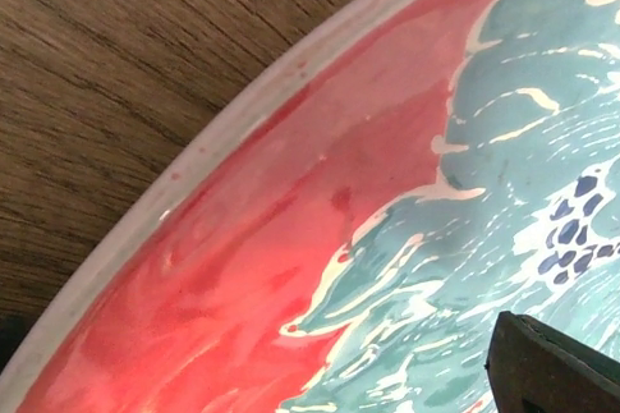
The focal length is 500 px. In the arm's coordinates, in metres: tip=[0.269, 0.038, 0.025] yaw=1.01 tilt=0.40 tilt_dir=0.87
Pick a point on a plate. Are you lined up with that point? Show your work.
Plate: pixel (353, 237)
Spot straight below the gripper: (253, 336)
Error right in the picture ≈ 0.021 m
Error up in the picture ≈ 0.017 m
Picture right, in the arm's axes = (cos(yaw), sin(yaw)) = (cos(1.01), sin(1.01)) = (0.532, 0.847)
Picture up, in the arm's axes = (-sin(yaw), cos(yaw)) = (-0.847, 0.532)
Move = error right × picture right + error up × picture up = 0.021 × (0.532, 0.847) + 0.017 × (-0.847, 0.532) = (-0.003, 0.027) m
New position = tip + move = (0.269, 0.038) + (-0.003, 0.027) = (0.266, 0.065) m
Length of the move = √((-0.003)² + 0.027²) = 0.027 m
Lined up (within 0.02 m)? 0.027 ≥ 0.02, so no
